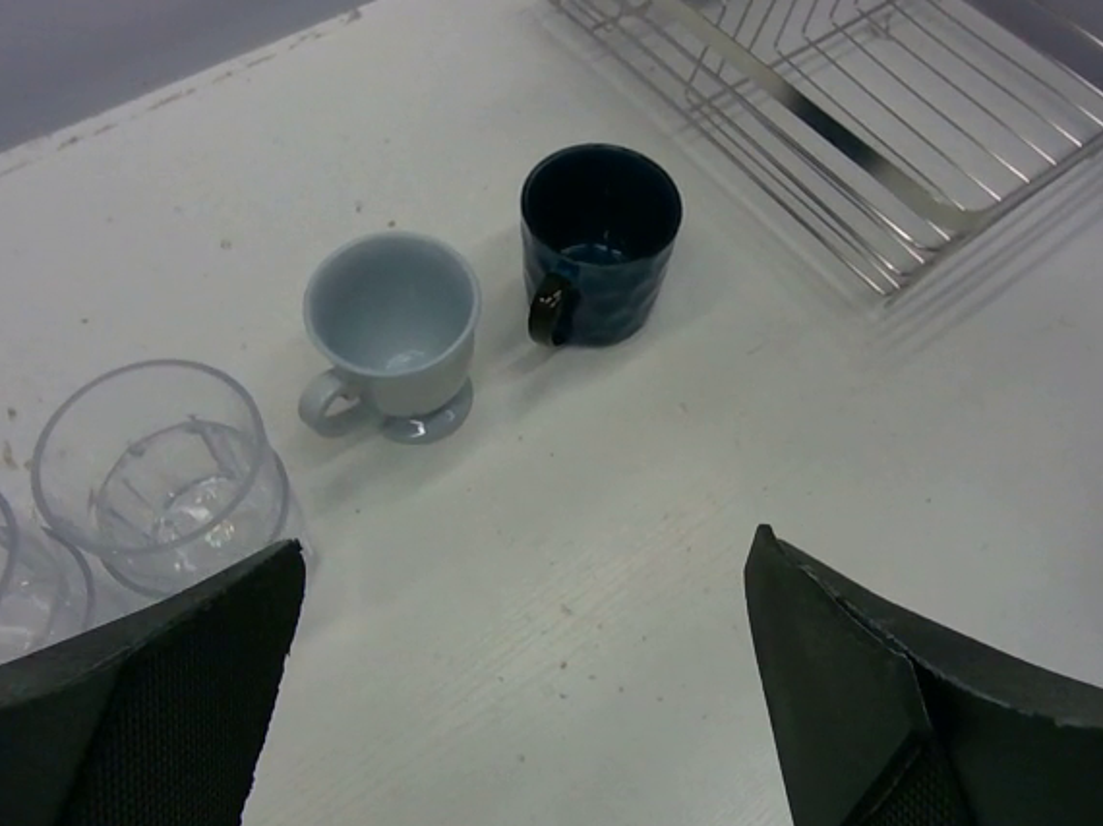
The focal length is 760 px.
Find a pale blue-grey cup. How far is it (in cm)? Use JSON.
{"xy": [393, 329], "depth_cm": 41.9}
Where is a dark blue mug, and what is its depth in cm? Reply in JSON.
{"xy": [602, 217], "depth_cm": 47.1}
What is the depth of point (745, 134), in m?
0.549
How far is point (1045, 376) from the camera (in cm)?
48.0
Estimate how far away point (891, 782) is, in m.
0.091
